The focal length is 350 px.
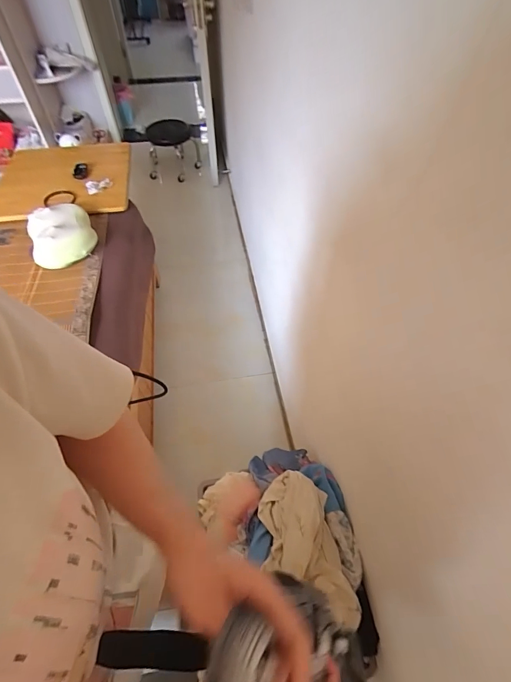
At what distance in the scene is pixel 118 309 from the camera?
4.919ft

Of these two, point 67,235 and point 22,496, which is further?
point 67,235

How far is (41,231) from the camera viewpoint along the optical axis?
4.147ft

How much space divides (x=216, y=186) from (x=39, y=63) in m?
1.235

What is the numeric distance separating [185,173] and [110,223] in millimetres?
1398

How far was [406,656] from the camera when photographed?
0.727 metres

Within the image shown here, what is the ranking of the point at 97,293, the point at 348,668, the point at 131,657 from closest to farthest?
the point at 131,657 → the point at 348,668 → the point at 97,293

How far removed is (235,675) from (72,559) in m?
0.123

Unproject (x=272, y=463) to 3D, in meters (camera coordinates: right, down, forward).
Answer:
(0.050, 0.365, 1.026)

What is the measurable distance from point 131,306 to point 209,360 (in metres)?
0.442

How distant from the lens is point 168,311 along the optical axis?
2.092 meters

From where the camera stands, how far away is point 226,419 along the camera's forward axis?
159.6 cm

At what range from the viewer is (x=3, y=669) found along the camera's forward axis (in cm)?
17.8

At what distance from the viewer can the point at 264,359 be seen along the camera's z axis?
1657 mm

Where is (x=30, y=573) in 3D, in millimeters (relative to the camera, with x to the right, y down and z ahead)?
(-127, 132, 194)

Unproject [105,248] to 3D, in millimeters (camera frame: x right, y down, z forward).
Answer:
(-645, -396, 1494)

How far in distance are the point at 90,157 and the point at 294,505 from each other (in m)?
1.926

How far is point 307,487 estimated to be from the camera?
0.845m

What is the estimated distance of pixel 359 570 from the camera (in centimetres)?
76.4

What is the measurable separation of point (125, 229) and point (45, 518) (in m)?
1.491

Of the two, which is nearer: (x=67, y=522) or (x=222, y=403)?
(x=67, y=522)

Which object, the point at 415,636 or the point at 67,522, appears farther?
the point at 415,636

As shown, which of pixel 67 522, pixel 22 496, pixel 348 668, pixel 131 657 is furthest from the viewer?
pixel 348 668
